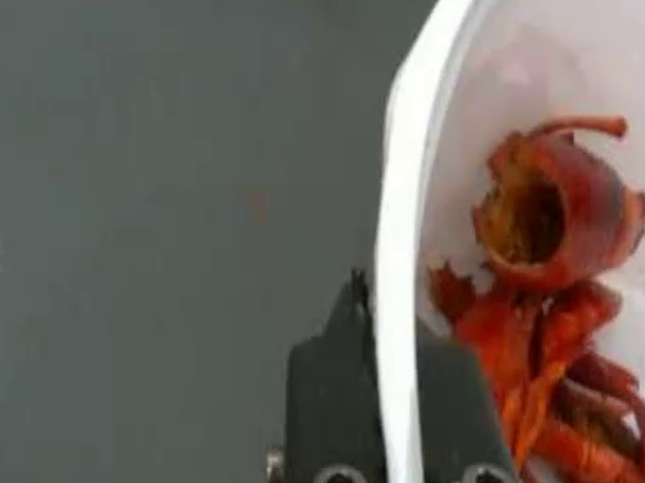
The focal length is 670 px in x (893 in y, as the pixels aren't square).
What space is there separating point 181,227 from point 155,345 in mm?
44

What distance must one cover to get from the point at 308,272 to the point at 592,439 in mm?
127

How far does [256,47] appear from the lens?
0.335m

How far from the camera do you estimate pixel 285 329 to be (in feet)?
0.867

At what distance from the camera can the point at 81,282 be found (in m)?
0.239

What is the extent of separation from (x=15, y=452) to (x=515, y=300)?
157 millimetres

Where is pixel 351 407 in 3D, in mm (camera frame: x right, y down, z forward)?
(5, 20, 106)

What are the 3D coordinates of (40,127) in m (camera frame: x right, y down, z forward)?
(-0.112, -0.033, 0.264)

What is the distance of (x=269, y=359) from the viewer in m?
0.255

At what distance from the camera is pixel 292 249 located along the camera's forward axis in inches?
11.21

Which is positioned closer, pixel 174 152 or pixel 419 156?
pixel 419 156

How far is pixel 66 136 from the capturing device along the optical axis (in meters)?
0.267

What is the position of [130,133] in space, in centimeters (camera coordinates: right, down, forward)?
(-8.0, -3.3, 28.0)

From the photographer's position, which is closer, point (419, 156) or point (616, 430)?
point (419, 156)

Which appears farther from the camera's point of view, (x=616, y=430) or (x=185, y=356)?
(x=185, y=356)

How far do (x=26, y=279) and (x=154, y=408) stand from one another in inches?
2.23

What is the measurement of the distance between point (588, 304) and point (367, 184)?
0.465 feet

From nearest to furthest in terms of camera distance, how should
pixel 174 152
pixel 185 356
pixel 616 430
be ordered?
pixel 616 430 < pixel 185 356 < pixel 174 152

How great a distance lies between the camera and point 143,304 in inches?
9.64

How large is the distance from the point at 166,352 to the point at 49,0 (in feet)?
0.454

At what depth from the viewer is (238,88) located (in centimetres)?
31.7

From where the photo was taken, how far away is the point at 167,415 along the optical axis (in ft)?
0.749

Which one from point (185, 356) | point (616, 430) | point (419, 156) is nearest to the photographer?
point (419, 156)
